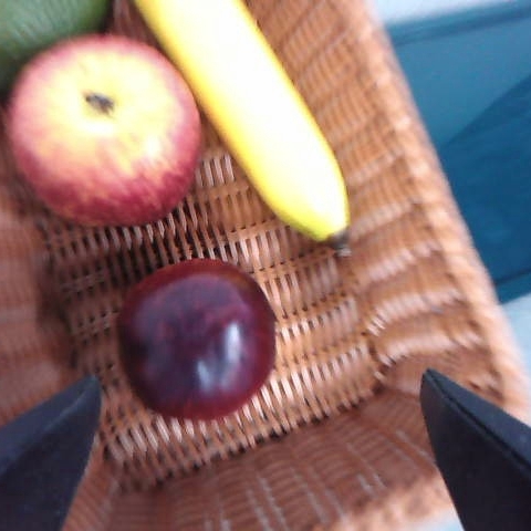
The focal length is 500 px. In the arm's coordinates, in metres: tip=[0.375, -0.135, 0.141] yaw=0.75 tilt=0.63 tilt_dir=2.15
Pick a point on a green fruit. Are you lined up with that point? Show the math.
Green fruit: at (6, 34)
Going straight down, the gripper lands at: (249, 390)
Gap right in the image ≈ -0.091 m
Gap up in the image ≈ 0.130 m
Image right, in the arm's axes = (cos(yaw), sin(yaw)) = (cos(0.75), sin(0.75)) = (0.732, 0.682)
Image up, in the arm's axes = (-sin(yaw), cos(yaw)) = (-0.682, 0.732)
Move = gap right × image right + gap up × image up = -0.091 × (0.732, 0.682) + 0.130 × (-0.682, 0.732) = (-0.155, 0.033) m
Target = tip + move = (0.375, -0.135) + (-0.155, 0.033) = (0.220, -0.102) m
Distance to move = √((-0.155)² + 0.033²) = 0.158 m
Lined up (within 0.02 m)? 0.158 ≥ 0.02, so no
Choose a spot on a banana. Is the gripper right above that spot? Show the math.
Banana: at (249, 116)
Going straight down, the gripper lands at: (249, 390)
Gap right in the image ≈ 0.002 m
Gap up in the image ≈ 0.109 m
Image right, in the arm's axes = (cos(yaw), sin(yaw)) = (cos(0.75), sin(0.75)) = (0.732, 0.682)
Image up, in the arm's axes = (-sin(yaw), cos(yaw)) = (-0.682, 0.732)
Move = gap right × image right + gap up × image up = 0.002 × (0.732, 0.682) + 0.109 × (-0.682, 0.732) = (-0.073, 0.081) m
Target = tip + move = (0.375, -0.135) + (-0.073, 0.081) = (0.302, -0.054) m
Distance to move = √((-0.073)² + 0.081²) = 0.109 m
Lined up (within 0.02 m)? 0.109 ≥ 0.02, so no
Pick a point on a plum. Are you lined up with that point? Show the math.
Plum: at (196, 337)
Going straight down, the gripper lands at: (249, 390)
Gap right in the image ≈ -0.018 m
Gap up in the image ≈ 0.016 m
Image right, in the arm's axes = (cos(yaw), sin(yaw)) = (cos(0.75), sin(0.75)) = (0.732, 0.682)
Image up, in the arm's axes = (-sin(yaw), cos(yaw)) = (-0.682, 0.732)
Move = gap right × image right + gap up × image up = -0.018 × (0.732, 0.682) + 0.016 × (-0.682, 0.732) = (-0.024, -0.001) m
Target = tip + move = (0.375, -0.135) + (-0.024, -0.001) = (0.351, -0.136) m
Distance to move = √((-0.024)² + (-0.001)²) = 0.024 m
Lined up (within 0.02 m)? 0.024 ≥ 0.02, so no
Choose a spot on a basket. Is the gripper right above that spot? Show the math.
Basket: at (388, 300)
Going straight down, the gripper lands at: (249, 390)
Gap right in the image ≈ 0.067 m
Gap up in the image ≈ 0.039 m
Image right, in the arm's axes = (cos(yaw), sin(yaw)) = (cos(0.75), sin(0.75)) = (0.732, 0.682)
Image up, in the arm's axes = (-sin(yaw), cos(yaw)) = (-0.682, 0.732)
Move = gap right × image right + gap up × image up = 0.067 × (0.732, 0.682) + 0.039 × (-0.682, 0.732) = (0.022, 0.074) m
Target = tip + move = (0.375, -0.135) + (0.022, 0.074) = (0.397, -0.061) m
Distance to move = √(0.022² + 0.074²) = 0.077 m
Lined up (within 0.02 m)? 0.077 ≥ 0.02, so no
